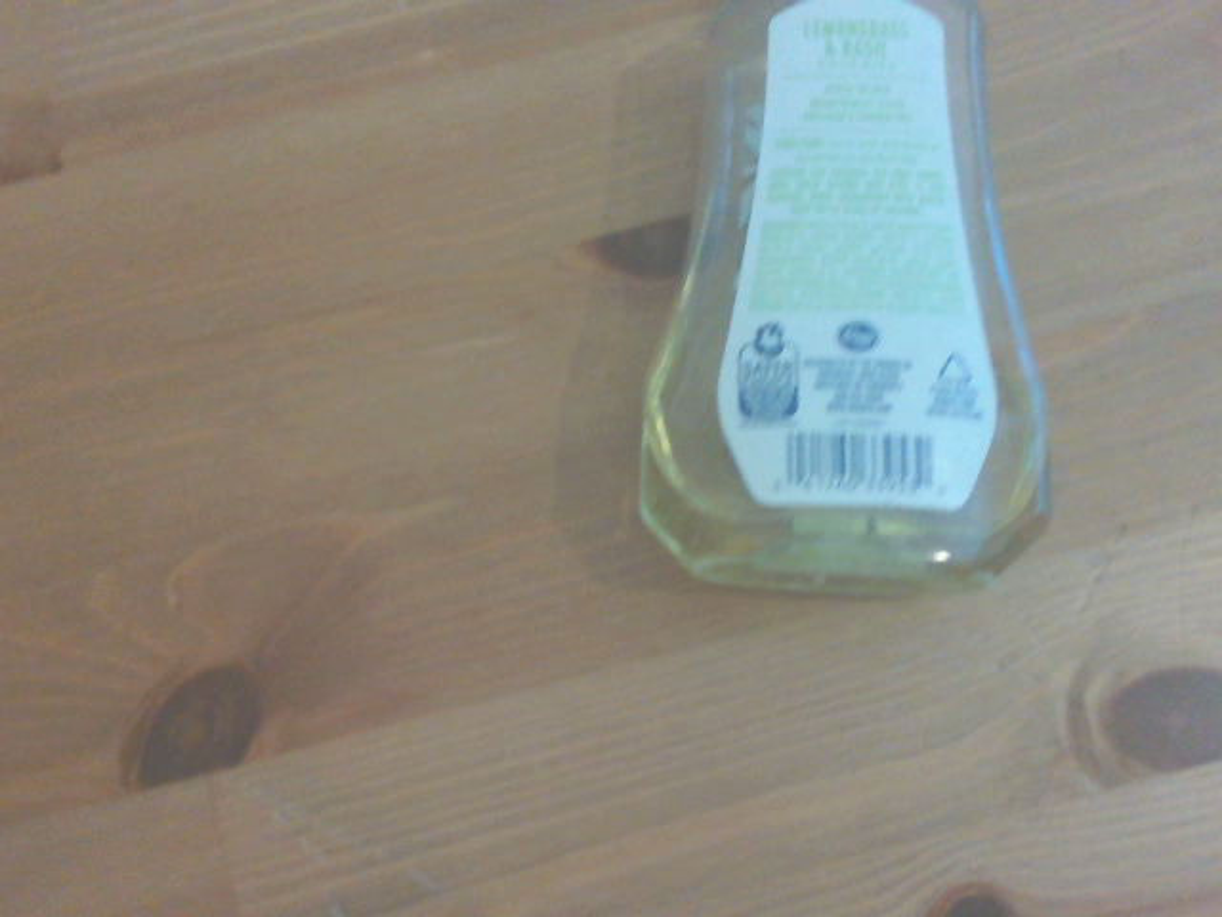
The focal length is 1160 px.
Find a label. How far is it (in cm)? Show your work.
Position in the image: (860, 386)
Endpoints: (745, 255), (969, 255)
Apparent size = 969 − 745 = 224 px
Real size ≈ 4.1 cm
Depth = focal length × real size ÷ apparent size = 1160 × 4.1 ÷ 224 = 21.2 cm
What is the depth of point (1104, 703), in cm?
22.3
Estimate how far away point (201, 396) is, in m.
0.24
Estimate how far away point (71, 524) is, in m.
0.23
